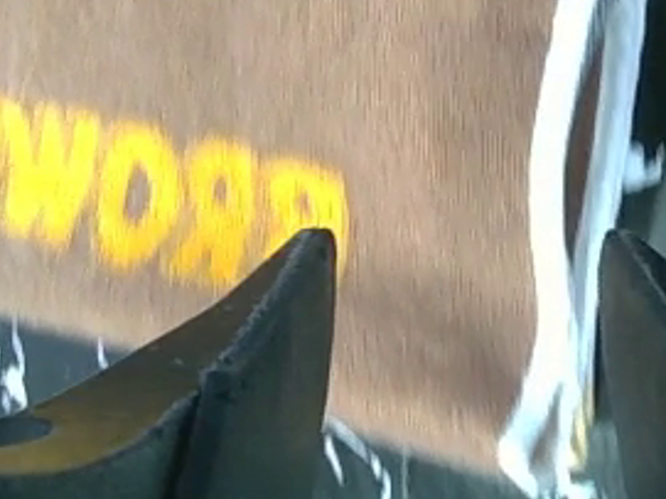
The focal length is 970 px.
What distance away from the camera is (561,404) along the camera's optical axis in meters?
0.199

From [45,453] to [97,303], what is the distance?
0.645ft

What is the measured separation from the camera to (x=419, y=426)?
0.208 m

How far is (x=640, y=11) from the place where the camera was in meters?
0.191

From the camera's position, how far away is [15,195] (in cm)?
27.2

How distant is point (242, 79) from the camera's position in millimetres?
220

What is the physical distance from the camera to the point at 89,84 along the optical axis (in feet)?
0.811

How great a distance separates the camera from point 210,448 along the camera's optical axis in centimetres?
8.5

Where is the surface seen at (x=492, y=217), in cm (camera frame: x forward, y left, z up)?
(18.9, -3.2, 0.6)

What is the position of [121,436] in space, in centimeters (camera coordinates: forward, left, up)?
(7.9, 1.6, -1.4)

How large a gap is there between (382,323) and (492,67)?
63mm

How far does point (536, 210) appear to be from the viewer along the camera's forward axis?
182 millimetres

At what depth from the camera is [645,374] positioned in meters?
0.112

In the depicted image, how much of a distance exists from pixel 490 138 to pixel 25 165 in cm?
13.9

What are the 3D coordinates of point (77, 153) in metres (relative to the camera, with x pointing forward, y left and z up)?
(0.257, 0.064, 0.025)

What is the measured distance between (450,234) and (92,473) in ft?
0.458

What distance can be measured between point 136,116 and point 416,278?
0.279 ft

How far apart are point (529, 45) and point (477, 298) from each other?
0.054 meters
